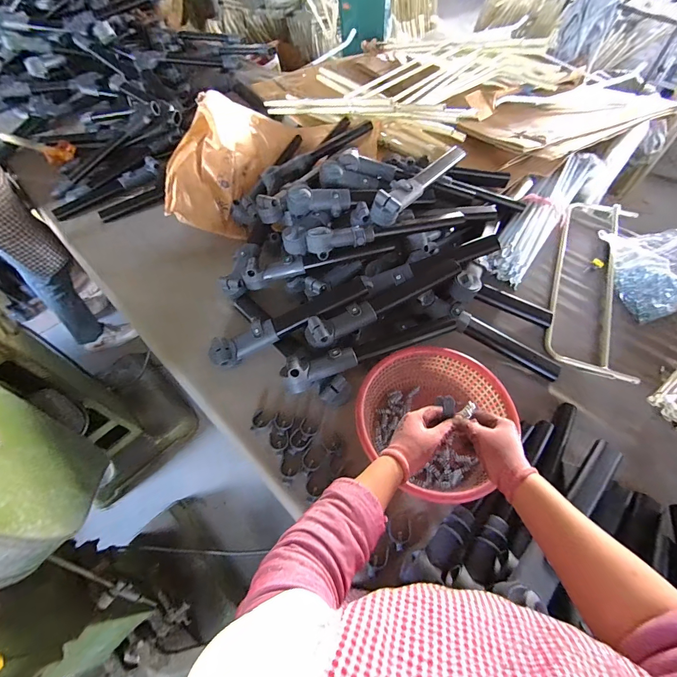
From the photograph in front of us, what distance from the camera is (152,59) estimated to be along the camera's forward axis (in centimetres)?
156.6

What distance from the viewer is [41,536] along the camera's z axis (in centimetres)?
45.4

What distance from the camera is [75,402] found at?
1.057m

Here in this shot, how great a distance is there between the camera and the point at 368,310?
77.9 cm

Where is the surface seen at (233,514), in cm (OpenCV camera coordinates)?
(-39.8, 66.6, 131.1)

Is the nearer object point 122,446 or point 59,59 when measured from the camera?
point 122,446

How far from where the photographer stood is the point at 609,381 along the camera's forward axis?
78.9cm

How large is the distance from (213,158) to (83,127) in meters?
0.782

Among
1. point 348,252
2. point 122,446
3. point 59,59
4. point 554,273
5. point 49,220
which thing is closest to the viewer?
point 348,252

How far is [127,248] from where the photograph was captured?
3.640 ft

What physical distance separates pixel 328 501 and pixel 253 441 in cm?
33.4

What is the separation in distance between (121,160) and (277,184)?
2.009 ft

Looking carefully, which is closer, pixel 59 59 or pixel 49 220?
pixel 49 220

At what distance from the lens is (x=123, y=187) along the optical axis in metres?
1.215

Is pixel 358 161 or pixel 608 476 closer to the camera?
pixel 608 476

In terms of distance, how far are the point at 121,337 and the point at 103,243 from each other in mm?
774

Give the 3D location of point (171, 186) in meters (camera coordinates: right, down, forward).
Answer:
(-0.493, -0.449, 1.020)

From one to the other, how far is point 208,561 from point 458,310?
45.26 inches

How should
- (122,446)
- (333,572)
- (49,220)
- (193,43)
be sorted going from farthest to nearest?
(193,43)
(122,446)
(49,220)
(333,572)

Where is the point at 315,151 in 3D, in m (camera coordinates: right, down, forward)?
(-0.072, -0.593, 1.097)

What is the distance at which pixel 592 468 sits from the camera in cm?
65.6

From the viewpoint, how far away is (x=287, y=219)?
3.274ft

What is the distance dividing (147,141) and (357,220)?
89.0cm
